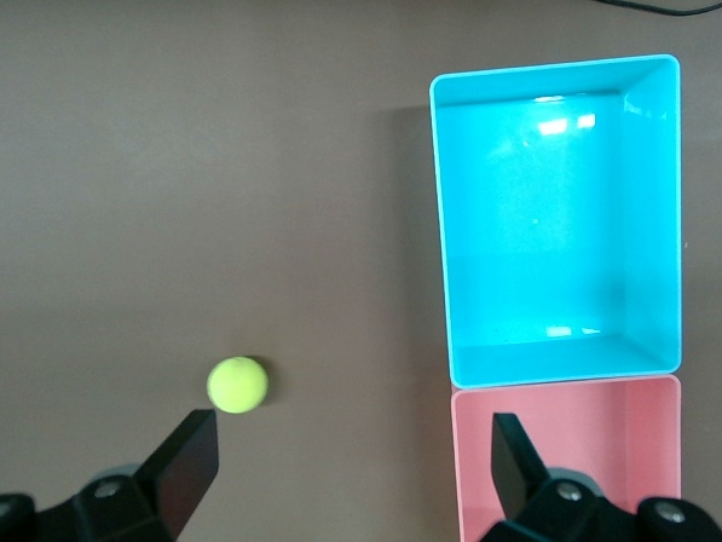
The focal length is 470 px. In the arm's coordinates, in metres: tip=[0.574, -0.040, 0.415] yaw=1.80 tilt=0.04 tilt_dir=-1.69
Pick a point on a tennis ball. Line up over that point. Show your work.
Tennis ball: at (237, 384)
Where the gripper would land: (391, 267)
Error right in the picture ≈ -0.184 m
Error up in the picture ≈ -0.135 m
Picture right, in the arm's axes = (cos(yaw), sin(yaw)) = (cos(1.80), sin(1.80)) = (-0.227, 0.974)
Picture up, in the arm's axes = (-sin(yaw), cos(yaw)) = (-0.974, -0.227)
Move = error right × picture right + error up × picture up = -0.184 × (-0.227, 0.974) + (-0.135) × (-0.974, -0.227) = (0.173, -0.149) m
Goal = tip + move = (0.574, -0.040) + (0.173, -0.149) = (0.747, -0.189) m
Length of the move = √(0.173² + (-0.149)²) = 0.228 m
Lined up already (within 0.02 m)? 0.228 ≥ 0.02, so no
